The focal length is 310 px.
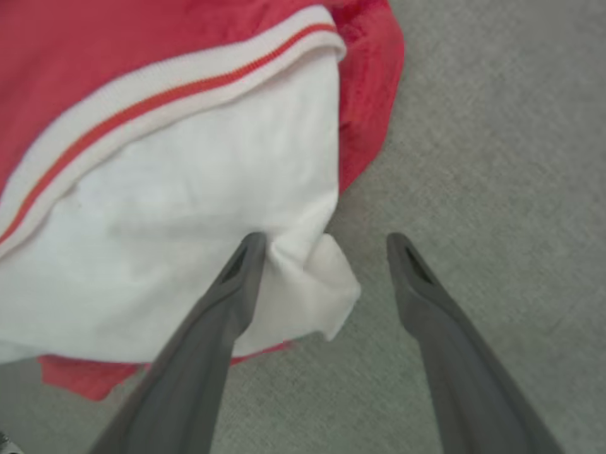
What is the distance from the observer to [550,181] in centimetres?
11.8

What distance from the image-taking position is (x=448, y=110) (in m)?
0.12

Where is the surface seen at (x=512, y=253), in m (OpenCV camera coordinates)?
(0.086, 0.011, 0.120)

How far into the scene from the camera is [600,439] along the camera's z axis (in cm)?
12.6

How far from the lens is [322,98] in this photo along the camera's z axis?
97mm

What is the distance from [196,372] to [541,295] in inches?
5.28

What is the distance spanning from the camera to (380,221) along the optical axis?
12.2cm

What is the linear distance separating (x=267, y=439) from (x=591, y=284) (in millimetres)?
155

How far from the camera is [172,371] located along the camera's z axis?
0.211 ft

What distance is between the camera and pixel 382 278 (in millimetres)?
124

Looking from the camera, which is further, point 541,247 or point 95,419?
point 95,419

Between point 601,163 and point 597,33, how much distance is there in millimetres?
56

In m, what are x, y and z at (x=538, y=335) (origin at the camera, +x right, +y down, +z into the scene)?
(0.100, 0.046, 0.122)

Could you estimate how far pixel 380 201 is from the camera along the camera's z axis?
121 mm

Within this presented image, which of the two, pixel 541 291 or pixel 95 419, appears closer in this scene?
pixel 541 291

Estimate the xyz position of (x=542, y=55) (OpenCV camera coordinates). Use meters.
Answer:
(0.099, -0.071, 0.117)

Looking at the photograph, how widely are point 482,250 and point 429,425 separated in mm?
80

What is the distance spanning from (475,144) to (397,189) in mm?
36

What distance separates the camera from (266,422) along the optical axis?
13.5cm

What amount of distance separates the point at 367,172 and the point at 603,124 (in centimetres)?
10.3

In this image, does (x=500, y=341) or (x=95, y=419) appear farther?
(x=95, y=419)
